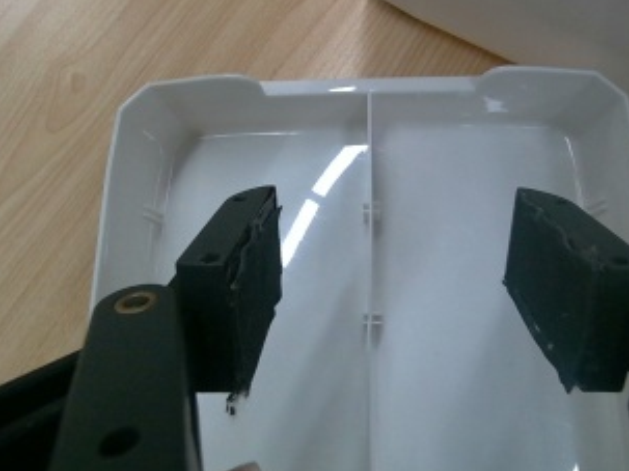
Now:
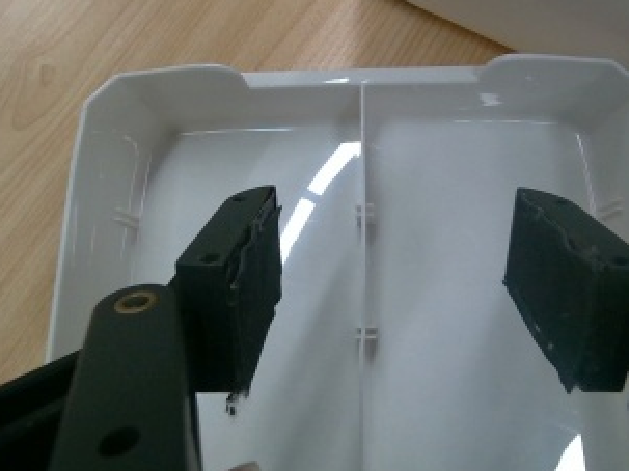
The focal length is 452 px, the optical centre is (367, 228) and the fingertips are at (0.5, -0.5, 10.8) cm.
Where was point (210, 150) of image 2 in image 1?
[228, 152]
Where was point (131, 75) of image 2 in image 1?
[160, 84]
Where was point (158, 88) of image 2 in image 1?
[183, 95]
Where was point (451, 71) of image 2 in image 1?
[450, 81]
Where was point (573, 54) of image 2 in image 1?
[563, 65]
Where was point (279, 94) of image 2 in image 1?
[293, 101]
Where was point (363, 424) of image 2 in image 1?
[370, 417]
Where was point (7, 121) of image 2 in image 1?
[41, 125]
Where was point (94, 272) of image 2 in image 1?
[125, 265]
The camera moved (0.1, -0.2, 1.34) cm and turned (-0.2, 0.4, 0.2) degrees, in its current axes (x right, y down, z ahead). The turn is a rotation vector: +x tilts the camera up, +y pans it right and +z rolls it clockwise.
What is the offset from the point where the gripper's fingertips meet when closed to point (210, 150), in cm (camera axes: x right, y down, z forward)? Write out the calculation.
Match in image 1: (228, 152)
Lens distortion: small
Corrected for the turn = (228, 152) rotated by (0.2, -0.4, -0.2) degrees = (224, 151)
Parallax in x = 224 − 210 = 14 px
Pixels from centre = 224 − 367 = -143 px
Depth = (focal length × move right − pixels from centre × move ahead) ÷ parallax = (452 × 0.1 − (-143) × 1.34) ÷ 14 = (45.2 − (-191.62)) ÷ 14 = 236.82 ÷ 14 = 16.9 cm
Right of the camera = (x − centre x) × depth ÷ focal length = (210 − 367) × 16.9 ÷ 452 = -5.9 cm
Down from the camera = (y − centre y) × depth ÷ focal length = (150 − 228) × 16.9 ÷ 452 = -2.9 cm
From the fingertips = (right, down, depth) − fingertips = (-5.9, -2.9, 16.9) − (0.5, -0.5, 10.8) = (-6.4, -2.4, 6.1) cm
Would the fingertips close on that exact spot? no
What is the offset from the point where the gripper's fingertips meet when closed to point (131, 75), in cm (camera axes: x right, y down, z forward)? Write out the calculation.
Match in image 1: (160, 84)
Lens distortion: small
Corrected for the turn = (160, 84) rotated by (0.2, -0.4, -0.2) degrees = (155, 83)
Parallax in x = 155 − 131 = 24 px
Pixels from centre = 155 − 367 = -212 px
Depth = (focal length × move right − pixels from centre × move ahead) ÷ parallax = (452 × 0.1 − (-212) × 1.34) ÷ 24 = (45.2 − (-284.08)) ÷ 24 = 329.28 ÷ 24 = 13.7 cm
Right of the camera = (x − centre x) × depth ÷ focal length = (131 − 367) × 13.7 ÷ 452 = -7.2 cm
Down from the camera = (y − centre y) × depth ÷ focal length = (75 − 228) × 13.7 ÷ 452 = -4.6 cm
From the fingertips = (right, down, depth) − fingertips = (-7.2, -4.6, 13.7) − (0.5, -0.5, 10.8) = (-7.7, -4.1, 2.9) cm
Would the fingertips close on that exact spot? no
